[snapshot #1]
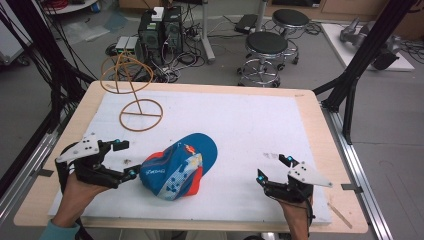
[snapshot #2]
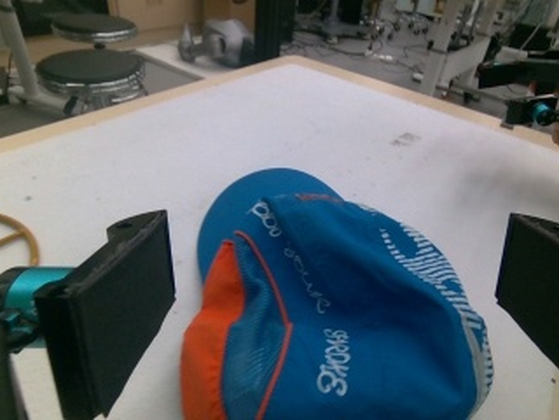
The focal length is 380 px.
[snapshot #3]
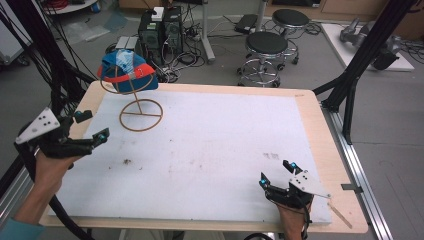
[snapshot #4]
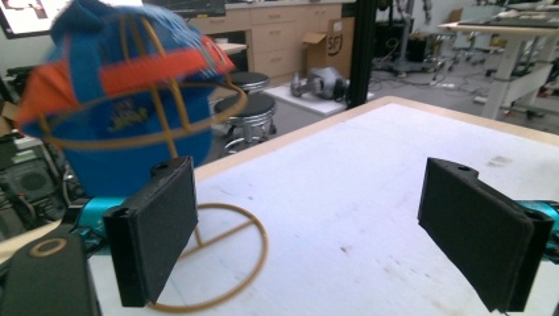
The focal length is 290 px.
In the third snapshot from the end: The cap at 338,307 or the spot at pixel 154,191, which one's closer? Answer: the cap at 338,307
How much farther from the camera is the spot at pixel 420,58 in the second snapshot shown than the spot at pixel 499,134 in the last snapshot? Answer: 104.0 inches
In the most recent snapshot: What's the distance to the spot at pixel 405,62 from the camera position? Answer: 141.5 inches
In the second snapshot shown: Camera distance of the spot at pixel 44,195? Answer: 13.7 inches
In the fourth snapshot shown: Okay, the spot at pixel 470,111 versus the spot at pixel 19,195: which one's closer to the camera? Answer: the spot at pixel 19,195
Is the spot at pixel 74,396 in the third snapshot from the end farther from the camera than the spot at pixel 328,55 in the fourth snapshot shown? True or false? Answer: false
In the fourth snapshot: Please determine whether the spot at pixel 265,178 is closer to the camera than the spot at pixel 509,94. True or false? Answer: true
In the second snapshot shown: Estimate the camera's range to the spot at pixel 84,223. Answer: 12.7 inches
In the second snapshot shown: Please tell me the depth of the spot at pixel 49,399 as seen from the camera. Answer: 8.2 inches
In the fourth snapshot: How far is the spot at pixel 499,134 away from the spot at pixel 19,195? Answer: 64.7 inches
